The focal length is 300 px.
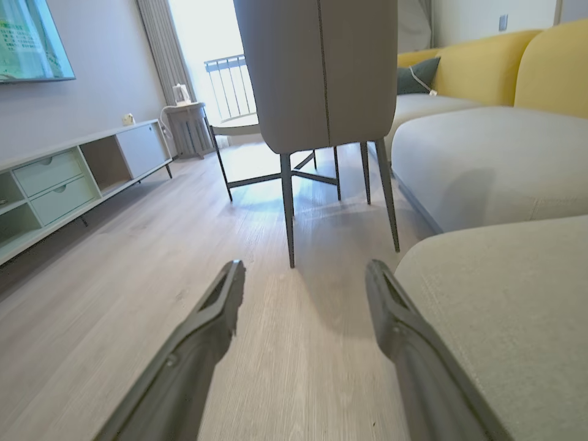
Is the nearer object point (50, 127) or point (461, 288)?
point (461, 288)

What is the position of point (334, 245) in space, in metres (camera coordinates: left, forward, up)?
(-0.158, 1.180, -0.099)

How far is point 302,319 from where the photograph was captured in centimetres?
85.9

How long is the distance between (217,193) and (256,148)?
1405 millimetres

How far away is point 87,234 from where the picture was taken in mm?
1870

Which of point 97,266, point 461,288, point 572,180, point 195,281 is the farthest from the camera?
point 97,266

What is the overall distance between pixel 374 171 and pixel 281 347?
1343 millimetres

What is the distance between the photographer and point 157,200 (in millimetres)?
2257

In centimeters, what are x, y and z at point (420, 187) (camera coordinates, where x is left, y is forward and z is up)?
(-48.0, 113.3, 12.4)

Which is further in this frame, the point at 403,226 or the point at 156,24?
the point at 156,24

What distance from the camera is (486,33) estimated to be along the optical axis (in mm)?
2201

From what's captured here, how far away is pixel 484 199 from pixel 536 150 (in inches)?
7.47

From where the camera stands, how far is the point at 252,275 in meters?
1.111

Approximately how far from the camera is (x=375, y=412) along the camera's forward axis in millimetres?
587

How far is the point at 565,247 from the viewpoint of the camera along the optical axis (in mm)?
366

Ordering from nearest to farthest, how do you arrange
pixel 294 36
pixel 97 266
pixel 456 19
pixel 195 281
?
pixel 294 36 → pixel 195 281 → pixel 97 266 → pixel 456 19

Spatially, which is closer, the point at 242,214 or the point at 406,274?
the point at 406,274

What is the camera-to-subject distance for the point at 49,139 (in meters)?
2.030

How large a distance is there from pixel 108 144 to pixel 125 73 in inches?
50.22

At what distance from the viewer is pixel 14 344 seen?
1020 mm

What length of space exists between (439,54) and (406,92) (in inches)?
13.40

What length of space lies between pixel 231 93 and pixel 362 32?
3325mm

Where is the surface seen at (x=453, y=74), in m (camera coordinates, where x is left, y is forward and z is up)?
(-1.073, 1.986, 0.983)
